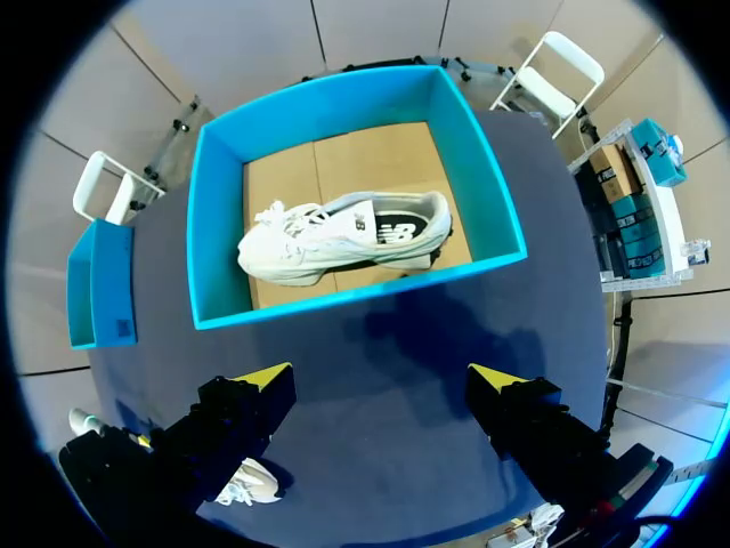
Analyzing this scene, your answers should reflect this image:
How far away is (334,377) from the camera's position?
1.120 feet

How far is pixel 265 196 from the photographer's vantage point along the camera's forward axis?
1.181ft

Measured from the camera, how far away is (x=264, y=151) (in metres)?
0.350

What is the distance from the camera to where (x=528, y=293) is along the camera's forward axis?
1.151ft

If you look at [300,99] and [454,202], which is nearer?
[300,99]

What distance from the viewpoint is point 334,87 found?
254 mm

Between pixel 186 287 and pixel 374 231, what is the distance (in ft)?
1.283

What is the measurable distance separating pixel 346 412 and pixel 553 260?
44.4cm

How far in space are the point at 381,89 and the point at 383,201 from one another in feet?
0.628

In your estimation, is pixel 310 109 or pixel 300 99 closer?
pixel 300 99

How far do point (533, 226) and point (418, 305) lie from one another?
25.6cm

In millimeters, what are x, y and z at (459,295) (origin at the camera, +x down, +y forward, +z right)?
(22, 351, 119)

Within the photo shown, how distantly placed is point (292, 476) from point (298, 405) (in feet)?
0.577

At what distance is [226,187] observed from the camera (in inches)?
12.02

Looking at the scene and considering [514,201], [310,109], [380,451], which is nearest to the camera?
[310,109]

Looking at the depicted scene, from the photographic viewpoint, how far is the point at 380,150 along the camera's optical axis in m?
0.366

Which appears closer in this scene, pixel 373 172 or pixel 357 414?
pixel 357 414

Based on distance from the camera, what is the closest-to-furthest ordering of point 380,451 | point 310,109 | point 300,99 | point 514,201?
point 300,99 → point 310,109 → point 380,451 → point 514,201

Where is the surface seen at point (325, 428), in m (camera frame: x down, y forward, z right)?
(0.243, 0.334, -0.091)

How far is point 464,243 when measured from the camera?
0.353 meters

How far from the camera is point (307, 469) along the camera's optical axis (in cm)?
32.5

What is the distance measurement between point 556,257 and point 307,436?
1.783 ft

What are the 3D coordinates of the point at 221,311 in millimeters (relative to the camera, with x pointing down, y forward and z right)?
(39, 261, -207)
